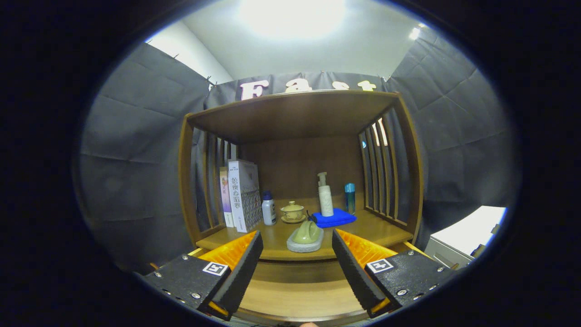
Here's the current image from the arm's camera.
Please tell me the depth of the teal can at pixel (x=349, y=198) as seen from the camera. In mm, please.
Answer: Approximately 480 mm
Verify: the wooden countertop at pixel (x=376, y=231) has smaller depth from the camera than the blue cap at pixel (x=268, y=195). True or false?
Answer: True
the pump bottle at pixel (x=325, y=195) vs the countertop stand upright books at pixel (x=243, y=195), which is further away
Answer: The pump bottle
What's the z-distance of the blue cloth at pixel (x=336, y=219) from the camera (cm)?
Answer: Approximately 42.7 cm
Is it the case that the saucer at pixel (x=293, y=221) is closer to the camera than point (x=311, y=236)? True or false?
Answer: False
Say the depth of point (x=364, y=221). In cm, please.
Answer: Approximately 40.7 cm
